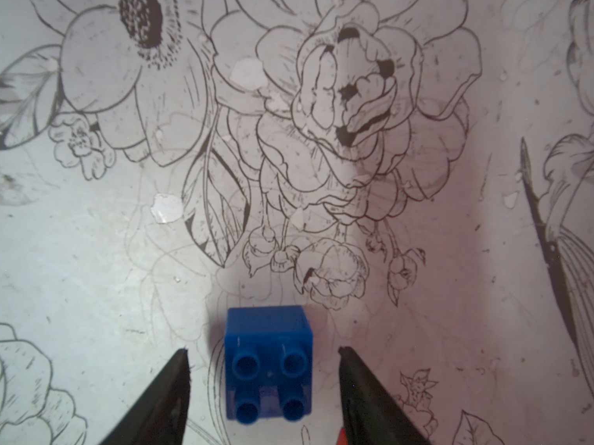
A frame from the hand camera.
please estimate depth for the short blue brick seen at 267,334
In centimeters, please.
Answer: 9.2
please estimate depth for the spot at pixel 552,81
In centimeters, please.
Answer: 12.0
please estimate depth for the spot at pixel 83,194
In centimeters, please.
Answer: 9.0
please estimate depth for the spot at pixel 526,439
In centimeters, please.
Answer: 14.7
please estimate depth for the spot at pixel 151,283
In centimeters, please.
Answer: 10.0
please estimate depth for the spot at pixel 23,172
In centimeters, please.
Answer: 8.5
